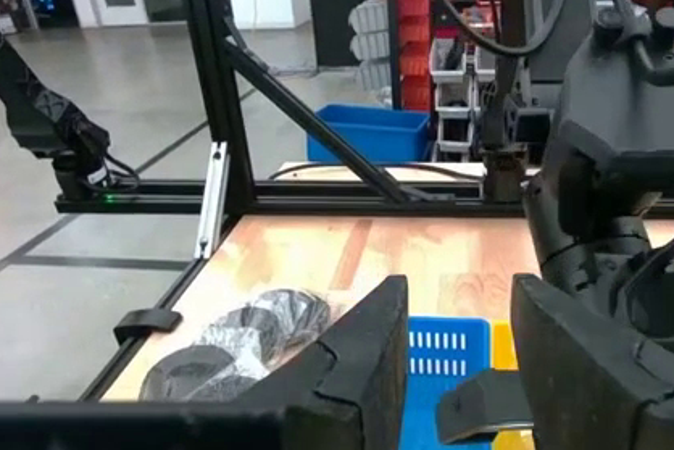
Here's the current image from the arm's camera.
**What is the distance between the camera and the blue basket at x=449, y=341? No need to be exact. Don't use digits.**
four hundred twenty-nine millimetres

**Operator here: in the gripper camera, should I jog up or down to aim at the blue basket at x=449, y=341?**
down

